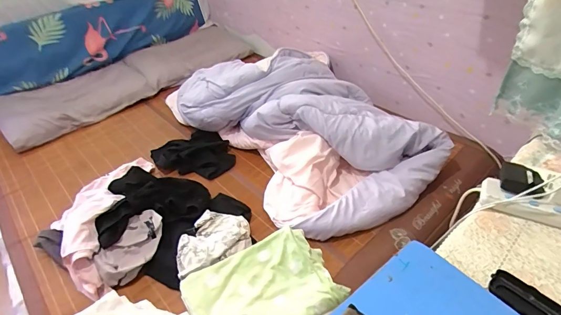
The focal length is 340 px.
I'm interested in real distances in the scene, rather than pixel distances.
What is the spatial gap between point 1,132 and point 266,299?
68.04 inches

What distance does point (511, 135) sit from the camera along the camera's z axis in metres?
1.27

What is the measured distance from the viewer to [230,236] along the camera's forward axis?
1.06 meters

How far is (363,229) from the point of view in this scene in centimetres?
109.7

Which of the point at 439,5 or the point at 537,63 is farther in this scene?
the point at 439,5

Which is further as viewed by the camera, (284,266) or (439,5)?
(439,5)

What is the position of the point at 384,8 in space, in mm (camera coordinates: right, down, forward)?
(424, -606, 1383)

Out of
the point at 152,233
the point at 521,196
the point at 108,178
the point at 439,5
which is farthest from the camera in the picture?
the point at 108,178

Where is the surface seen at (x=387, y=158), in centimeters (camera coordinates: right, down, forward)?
(37.4, 0.3, 118.9)

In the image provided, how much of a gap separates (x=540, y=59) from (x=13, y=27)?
2174mm

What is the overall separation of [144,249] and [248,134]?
0.58 metres

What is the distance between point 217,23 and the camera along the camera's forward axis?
7.396 ft

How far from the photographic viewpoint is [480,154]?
1.30 metres

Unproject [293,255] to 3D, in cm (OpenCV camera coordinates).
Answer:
(3.3, 24.1, 83.1)

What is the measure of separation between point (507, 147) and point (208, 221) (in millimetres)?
1138

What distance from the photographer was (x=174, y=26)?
215.0 cm

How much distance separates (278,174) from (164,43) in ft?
4.89

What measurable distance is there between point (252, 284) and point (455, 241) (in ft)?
1.48

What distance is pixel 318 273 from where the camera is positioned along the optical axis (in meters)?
0.82

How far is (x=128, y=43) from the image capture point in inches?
84.15

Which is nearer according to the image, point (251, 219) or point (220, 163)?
point (251, 219)

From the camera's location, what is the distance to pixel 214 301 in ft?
2.57

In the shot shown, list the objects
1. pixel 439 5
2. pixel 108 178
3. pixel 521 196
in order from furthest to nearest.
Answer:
1. pixel 108 178
2. pixel 439 5
3. pixel 521 196
